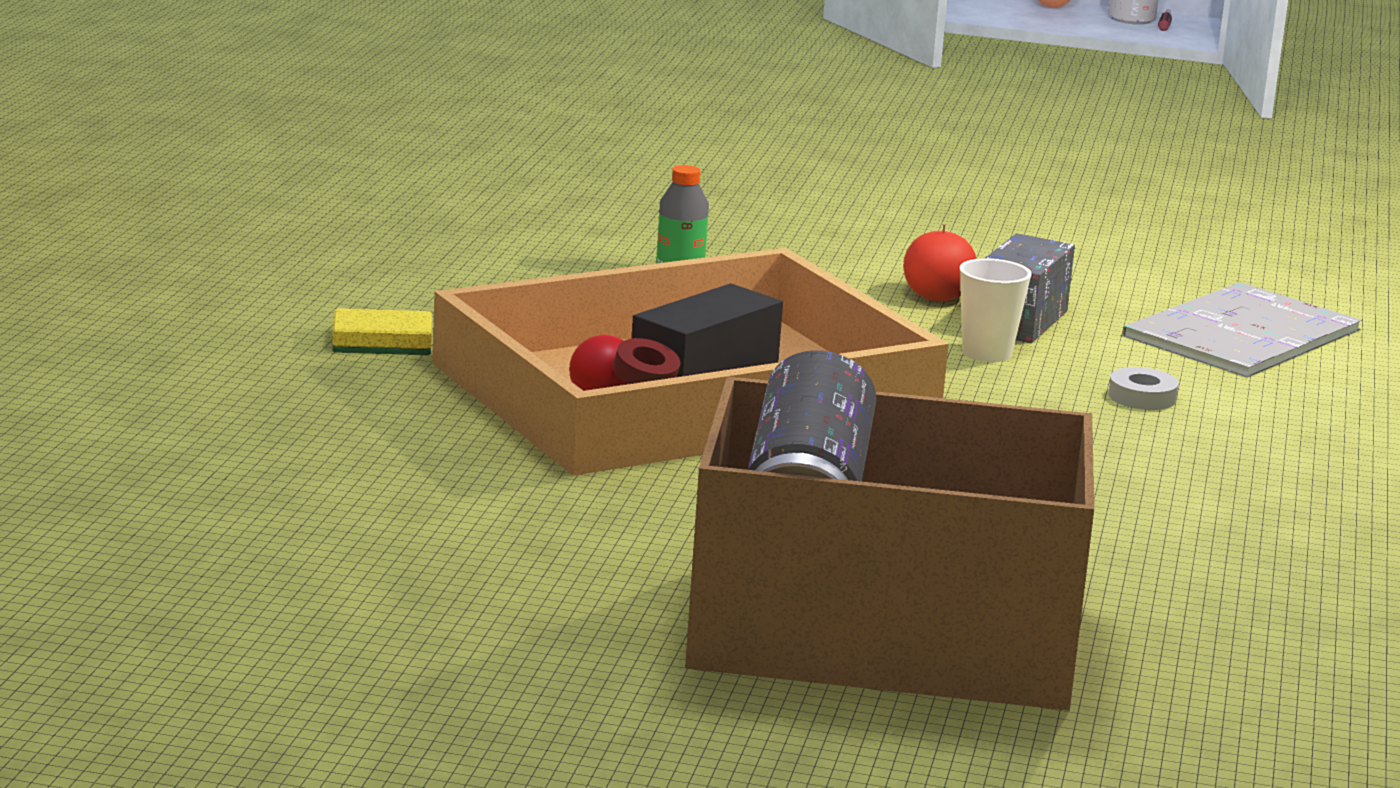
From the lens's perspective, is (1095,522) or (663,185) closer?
(1095,522)

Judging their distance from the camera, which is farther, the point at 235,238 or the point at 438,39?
the point at 438,39

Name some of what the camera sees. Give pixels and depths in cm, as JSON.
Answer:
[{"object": "bottle", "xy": [683, 218], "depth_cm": 310.8}, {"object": "jar", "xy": [815, 418], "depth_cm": 226.1}]

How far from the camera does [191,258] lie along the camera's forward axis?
311.6cm

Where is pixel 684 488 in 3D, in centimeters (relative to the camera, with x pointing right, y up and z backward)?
(-1.4, -8.5, -262.3)

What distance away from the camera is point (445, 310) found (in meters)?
2.829

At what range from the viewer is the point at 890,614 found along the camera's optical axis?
2253 mm

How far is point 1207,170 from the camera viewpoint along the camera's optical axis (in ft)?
12.033

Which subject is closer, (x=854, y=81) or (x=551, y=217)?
(x=551, y=217)

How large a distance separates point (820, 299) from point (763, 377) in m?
0.283

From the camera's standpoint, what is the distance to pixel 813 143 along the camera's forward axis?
3.669m

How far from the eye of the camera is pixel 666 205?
3112 mm

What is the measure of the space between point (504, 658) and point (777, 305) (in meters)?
0.678

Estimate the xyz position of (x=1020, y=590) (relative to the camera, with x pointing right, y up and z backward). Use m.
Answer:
(0.244, -0.150, -2.234)

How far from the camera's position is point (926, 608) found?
224.8cm

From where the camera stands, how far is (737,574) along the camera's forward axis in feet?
7.403

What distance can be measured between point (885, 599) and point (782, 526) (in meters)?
0.098

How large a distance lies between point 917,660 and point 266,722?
0.499 meters
